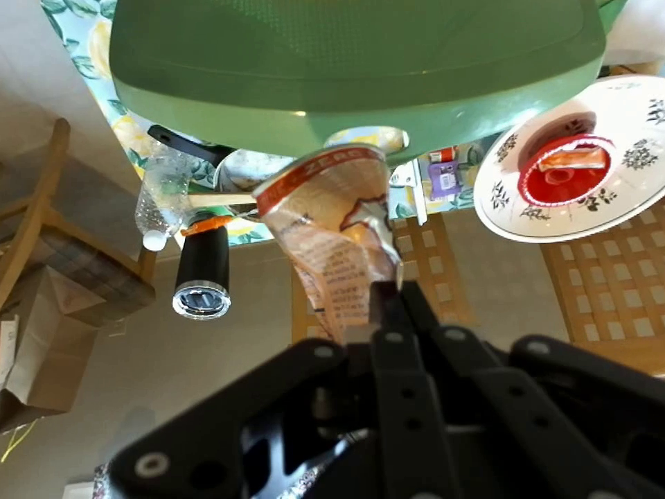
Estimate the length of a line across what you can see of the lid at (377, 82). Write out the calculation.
Actual size ≈ 25.9 cm
Edges: (113, 82), (592, 82)
Size in the image = 592 - 113 = 479 px
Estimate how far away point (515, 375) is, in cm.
10.3
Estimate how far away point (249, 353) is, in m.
1.802
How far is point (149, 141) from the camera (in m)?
0.788
